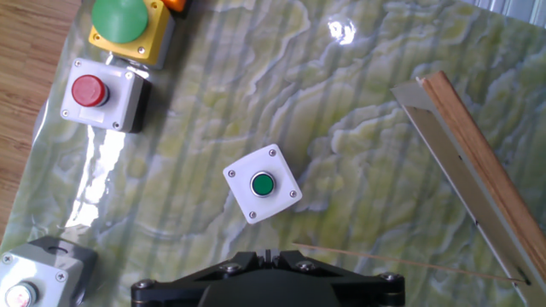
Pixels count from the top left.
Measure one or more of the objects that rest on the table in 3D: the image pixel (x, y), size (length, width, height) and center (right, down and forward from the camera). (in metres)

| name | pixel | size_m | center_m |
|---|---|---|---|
| white button box | [98, 95] | [0.076, 0.070, 0.092] | [-0.195, -0.066, 0.459] |

